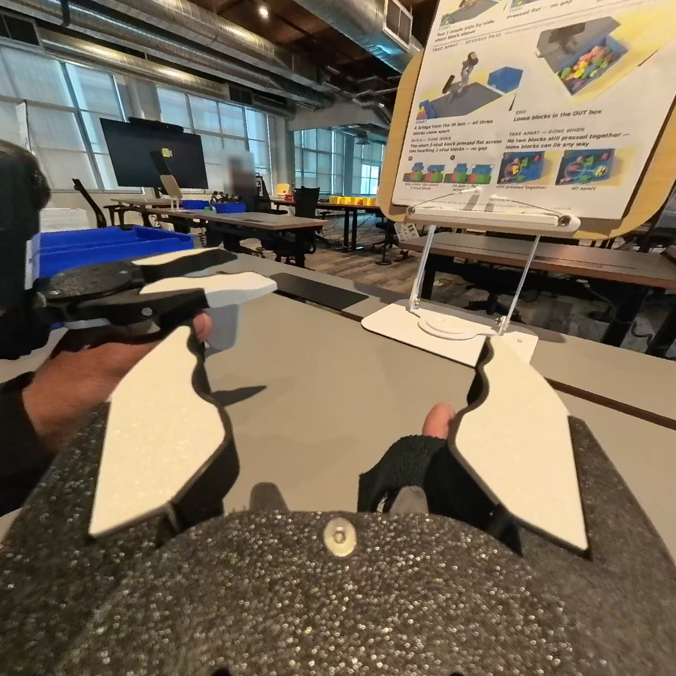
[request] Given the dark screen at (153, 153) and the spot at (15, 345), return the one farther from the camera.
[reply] The dark screen at (153, 153)
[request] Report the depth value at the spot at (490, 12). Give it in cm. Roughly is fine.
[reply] 36 centimeters
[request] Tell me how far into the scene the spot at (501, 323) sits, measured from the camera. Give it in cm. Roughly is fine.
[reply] 40 centimeters
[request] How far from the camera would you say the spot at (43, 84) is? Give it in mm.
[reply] 4530 millimeters
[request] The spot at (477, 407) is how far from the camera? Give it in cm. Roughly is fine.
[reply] 8 centimeters
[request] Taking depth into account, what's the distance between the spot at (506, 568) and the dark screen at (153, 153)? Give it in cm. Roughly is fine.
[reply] 415 centimeters
